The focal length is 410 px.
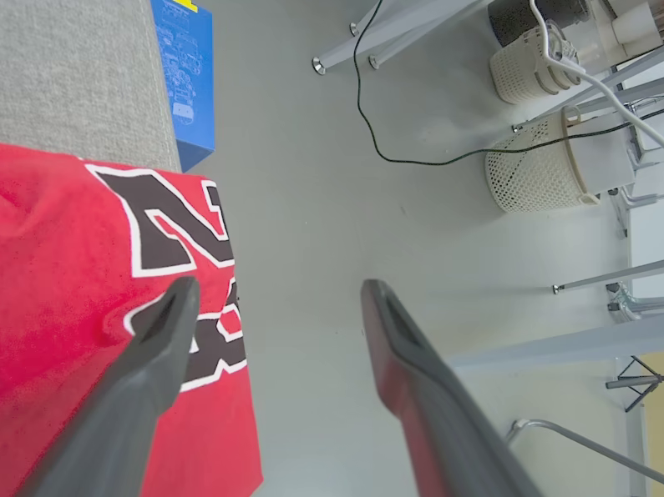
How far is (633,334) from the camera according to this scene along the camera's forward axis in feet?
2.208

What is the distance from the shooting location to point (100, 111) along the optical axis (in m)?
0.180

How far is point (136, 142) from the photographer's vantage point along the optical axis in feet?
0.633

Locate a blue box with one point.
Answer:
[186, 71]

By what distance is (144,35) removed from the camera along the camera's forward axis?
210 millimetres
